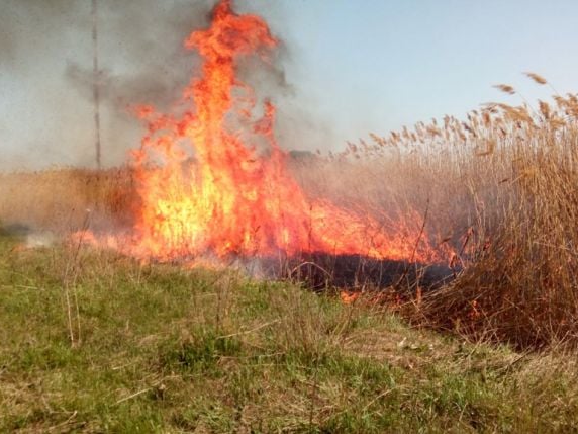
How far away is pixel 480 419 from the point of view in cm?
327

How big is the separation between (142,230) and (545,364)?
7515mm

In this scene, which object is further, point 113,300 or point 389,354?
point 113,300

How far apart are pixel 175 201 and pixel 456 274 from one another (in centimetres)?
519

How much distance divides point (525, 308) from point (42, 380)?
4408 mm

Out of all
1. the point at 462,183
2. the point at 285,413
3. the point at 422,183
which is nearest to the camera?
the point at 285,413

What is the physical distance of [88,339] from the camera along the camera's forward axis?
5.02 m

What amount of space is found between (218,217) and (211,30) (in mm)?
3230

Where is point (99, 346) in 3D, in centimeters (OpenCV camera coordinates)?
(-161, 110, 480)

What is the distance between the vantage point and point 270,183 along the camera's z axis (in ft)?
32.0

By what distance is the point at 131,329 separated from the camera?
5.27m

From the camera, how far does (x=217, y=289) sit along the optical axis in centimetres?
646

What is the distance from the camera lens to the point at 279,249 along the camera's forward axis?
9.25 m

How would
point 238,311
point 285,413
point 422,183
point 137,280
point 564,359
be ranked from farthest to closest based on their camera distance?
point 422,183, point 137,280, point 238,311, point 564,359, point 285,413

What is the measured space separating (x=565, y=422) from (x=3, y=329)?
465 cm

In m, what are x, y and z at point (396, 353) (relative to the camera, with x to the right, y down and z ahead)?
(0.84, 1.07, 4.38)

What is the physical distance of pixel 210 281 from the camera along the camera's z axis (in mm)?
7109

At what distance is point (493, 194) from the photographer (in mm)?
6727

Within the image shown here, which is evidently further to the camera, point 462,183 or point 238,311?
point 462,183

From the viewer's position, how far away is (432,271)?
22.7 ft

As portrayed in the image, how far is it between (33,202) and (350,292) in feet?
34.6

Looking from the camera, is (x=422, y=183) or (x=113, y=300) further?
(x=422, y=183)

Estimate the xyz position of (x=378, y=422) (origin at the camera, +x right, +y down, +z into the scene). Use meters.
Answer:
(0.51, 1.17, 3.19)
